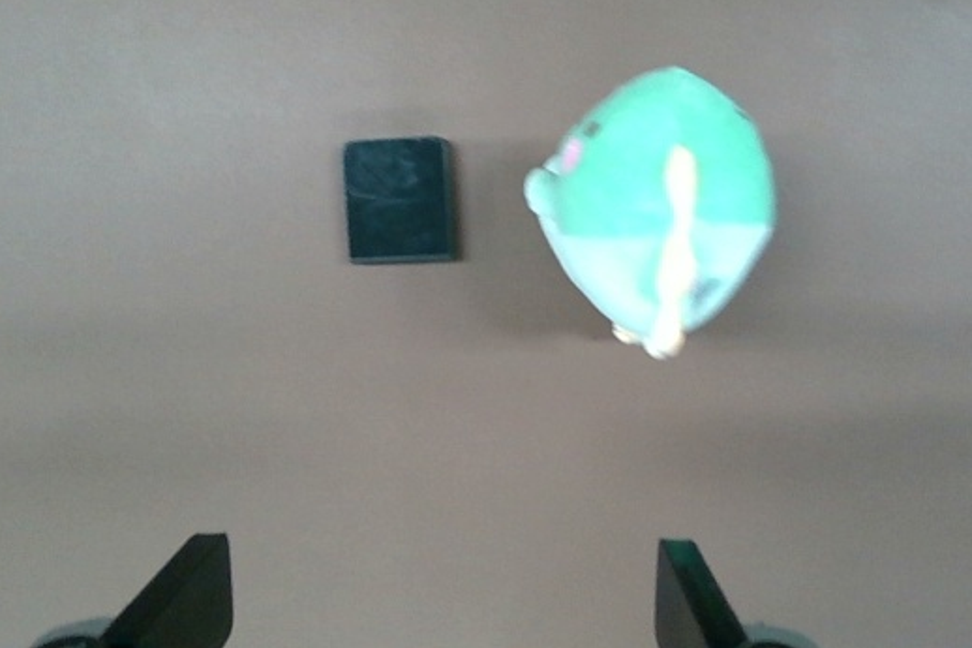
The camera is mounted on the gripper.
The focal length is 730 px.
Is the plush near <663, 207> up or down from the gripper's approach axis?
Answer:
up
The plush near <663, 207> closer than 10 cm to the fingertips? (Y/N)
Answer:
N
